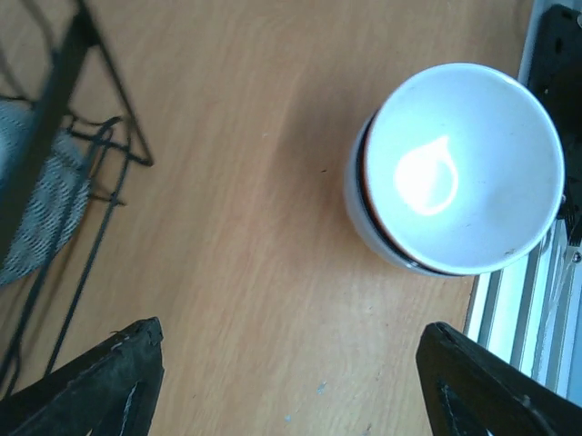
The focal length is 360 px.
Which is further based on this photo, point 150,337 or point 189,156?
point 189,156

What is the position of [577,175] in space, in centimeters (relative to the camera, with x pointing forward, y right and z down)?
(29.6, 24.3, -3.3)

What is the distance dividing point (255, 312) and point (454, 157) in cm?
17.4

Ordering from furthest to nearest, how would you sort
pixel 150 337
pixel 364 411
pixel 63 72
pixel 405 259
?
pixel 364 411 > pixel 405 259 > pixel 63 72 > pixel 150 337

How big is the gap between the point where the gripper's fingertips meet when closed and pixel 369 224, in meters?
0.118

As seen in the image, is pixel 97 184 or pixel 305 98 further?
pixel 305 98

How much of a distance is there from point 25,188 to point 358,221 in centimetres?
16.0

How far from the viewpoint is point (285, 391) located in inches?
9.78

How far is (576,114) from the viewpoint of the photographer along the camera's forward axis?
0.282 meters

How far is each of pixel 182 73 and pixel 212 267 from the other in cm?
15.2

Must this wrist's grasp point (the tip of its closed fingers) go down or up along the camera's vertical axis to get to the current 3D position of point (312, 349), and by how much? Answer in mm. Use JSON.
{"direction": "down", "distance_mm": 63}

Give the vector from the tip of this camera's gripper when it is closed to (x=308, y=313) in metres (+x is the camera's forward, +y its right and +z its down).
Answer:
(0.164, 0.014, 0.038)

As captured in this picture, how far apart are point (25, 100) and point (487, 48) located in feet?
1.252

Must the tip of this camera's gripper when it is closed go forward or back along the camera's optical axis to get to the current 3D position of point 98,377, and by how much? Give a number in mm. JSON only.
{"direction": "back", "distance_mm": 30}

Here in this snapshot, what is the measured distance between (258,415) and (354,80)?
26.7cm

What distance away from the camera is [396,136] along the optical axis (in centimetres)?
22.2

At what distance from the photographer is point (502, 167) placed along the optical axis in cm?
22.2

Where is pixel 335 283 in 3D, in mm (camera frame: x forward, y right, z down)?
(266, 35, 51)

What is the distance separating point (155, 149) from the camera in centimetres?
26.3

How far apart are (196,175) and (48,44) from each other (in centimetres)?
15.0

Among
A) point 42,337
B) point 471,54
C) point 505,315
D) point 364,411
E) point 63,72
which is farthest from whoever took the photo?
point 471,54

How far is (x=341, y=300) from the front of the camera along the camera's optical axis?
0.264 meters

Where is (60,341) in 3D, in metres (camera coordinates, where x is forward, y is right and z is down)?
(0.232, -0.150, 0.083)

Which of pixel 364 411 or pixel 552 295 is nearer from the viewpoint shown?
pixel 364 411

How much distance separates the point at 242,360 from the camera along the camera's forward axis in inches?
9.75

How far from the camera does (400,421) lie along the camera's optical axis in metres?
0.257

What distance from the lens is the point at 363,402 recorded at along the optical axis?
255 millimetres
